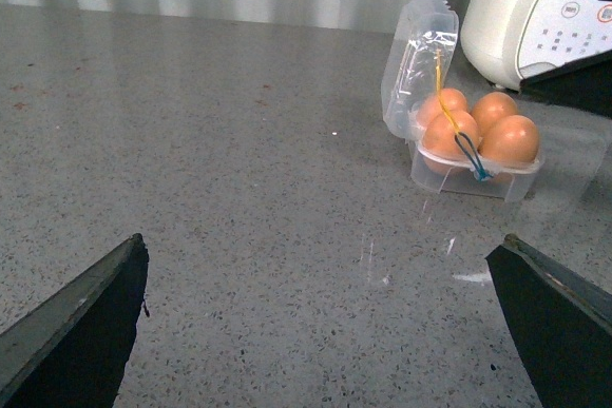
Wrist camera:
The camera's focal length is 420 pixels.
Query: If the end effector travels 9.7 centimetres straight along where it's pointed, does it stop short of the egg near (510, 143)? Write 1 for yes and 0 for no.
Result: 1
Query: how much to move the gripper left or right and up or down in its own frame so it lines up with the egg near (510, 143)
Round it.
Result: 17 centimetres to the right / 8 centimetres down.
